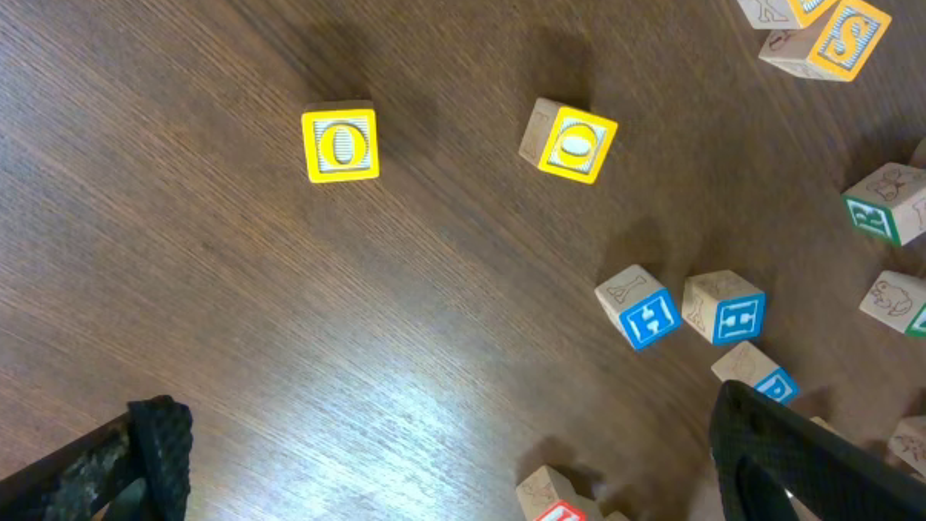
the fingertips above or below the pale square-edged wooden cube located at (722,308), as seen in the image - Below
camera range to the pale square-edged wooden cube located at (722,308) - 0.28 m
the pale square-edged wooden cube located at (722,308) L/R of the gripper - Right
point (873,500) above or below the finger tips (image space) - Below
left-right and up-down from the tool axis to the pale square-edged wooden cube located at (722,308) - Right: 0.16 m and down: 0.08 m
